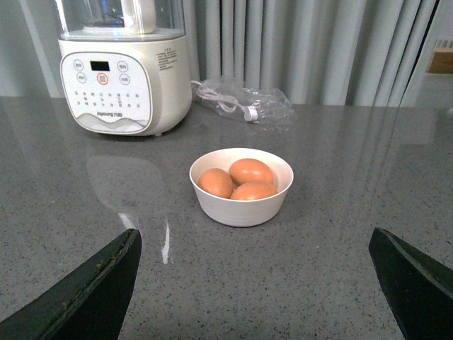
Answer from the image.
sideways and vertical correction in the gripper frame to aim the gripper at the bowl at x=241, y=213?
0.2 inches to the right and 4.3 inches down

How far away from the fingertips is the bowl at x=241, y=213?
7.5 inches

